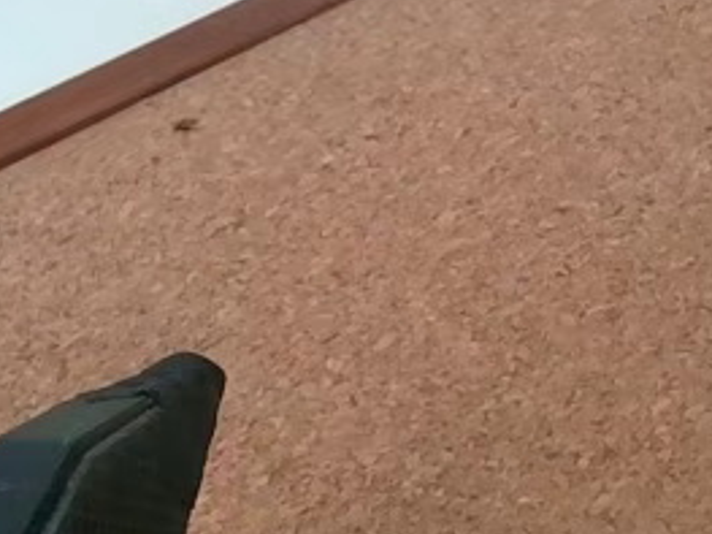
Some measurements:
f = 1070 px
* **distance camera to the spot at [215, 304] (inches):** 7
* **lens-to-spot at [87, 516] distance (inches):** 3
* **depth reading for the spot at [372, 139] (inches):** 8
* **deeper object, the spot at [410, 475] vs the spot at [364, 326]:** spot at [364, 326]
